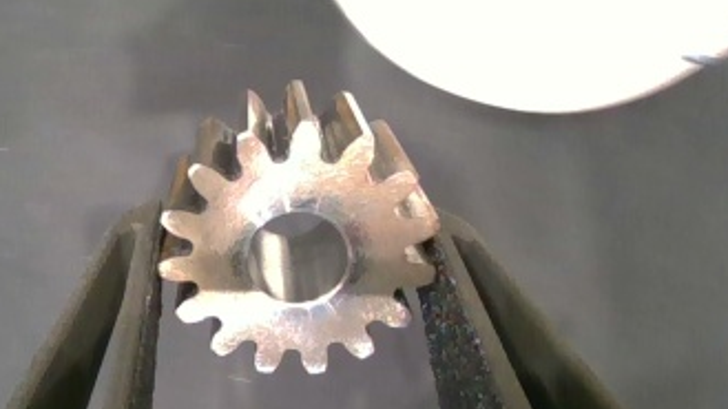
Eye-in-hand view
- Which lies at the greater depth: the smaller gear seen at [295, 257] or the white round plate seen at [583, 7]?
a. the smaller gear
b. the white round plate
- b
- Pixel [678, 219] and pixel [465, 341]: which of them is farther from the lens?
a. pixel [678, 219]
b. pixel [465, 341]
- a
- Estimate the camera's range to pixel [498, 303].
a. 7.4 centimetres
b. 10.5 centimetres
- b
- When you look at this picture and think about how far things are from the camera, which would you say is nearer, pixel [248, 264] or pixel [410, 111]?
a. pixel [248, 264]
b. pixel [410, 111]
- a
